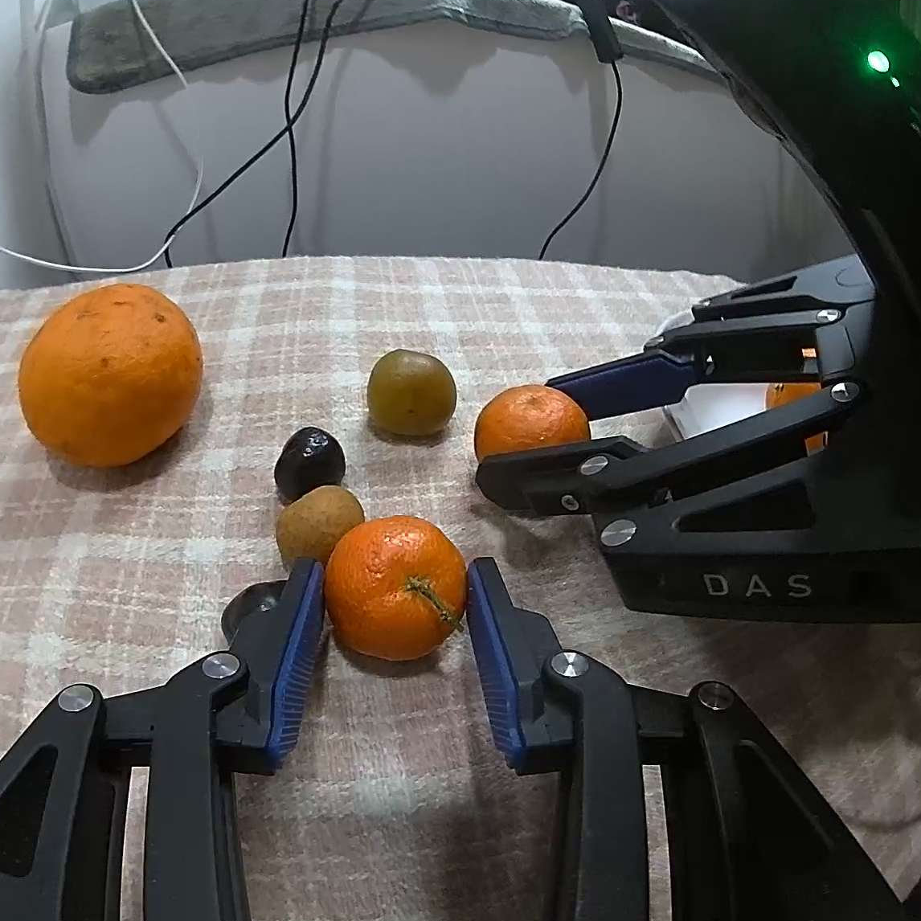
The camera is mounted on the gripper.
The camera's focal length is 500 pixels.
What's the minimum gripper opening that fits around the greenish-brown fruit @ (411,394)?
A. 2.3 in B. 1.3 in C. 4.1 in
B
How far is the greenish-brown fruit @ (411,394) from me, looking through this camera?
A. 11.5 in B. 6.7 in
B
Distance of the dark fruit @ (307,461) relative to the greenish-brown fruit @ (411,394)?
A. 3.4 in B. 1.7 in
B
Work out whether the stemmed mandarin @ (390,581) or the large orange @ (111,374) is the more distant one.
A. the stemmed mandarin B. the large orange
B
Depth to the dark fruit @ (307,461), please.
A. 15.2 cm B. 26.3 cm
A
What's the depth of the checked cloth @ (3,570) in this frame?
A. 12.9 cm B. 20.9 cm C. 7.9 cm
A
